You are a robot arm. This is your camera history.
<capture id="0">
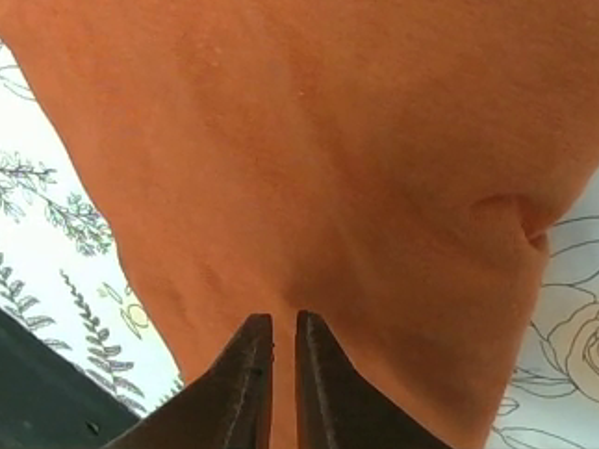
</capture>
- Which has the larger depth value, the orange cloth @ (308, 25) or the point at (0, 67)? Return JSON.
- {"answer": "point at (0, 67)"}
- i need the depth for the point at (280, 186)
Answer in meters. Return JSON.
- {"answer_m": 0.153}
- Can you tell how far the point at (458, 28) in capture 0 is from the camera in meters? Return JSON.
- {"answer_m": 0.122}
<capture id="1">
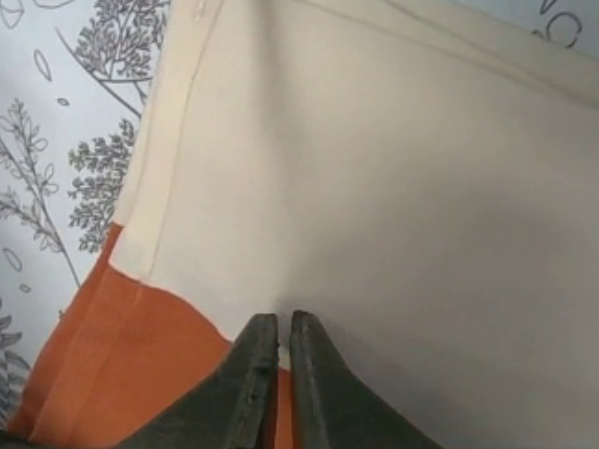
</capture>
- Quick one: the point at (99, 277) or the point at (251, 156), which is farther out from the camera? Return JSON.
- {"answer": "point at (99, 277)"}
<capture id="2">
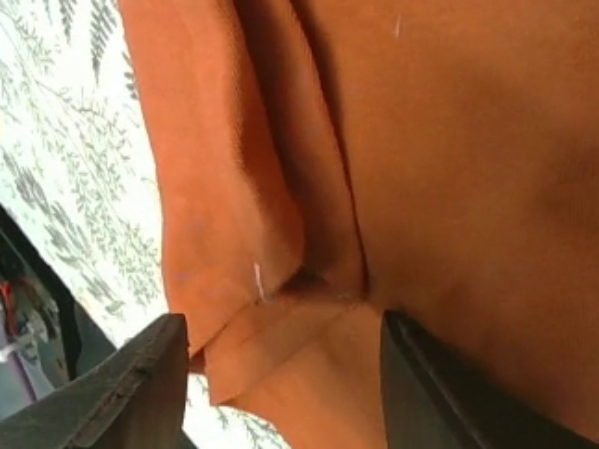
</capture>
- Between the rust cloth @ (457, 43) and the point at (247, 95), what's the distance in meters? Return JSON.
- {"answer_m": 0.044}
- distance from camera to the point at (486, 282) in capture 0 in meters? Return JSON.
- {"answer_m": 0.135}
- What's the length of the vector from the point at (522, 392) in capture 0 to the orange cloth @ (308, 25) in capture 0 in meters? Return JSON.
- {"answer_m": 0.088}
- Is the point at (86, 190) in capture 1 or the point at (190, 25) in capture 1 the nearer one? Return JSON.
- {"answer": "point at (190, 25) in capture 1"}
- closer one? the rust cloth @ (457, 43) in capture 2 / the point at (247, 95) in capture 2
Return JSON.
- {"answer": "rust cloth @ (457, 43) in capture 2"}
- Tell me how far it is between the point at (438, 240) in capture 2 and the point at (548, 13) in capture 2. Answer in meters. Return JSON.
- {"answer_m": 0.044}
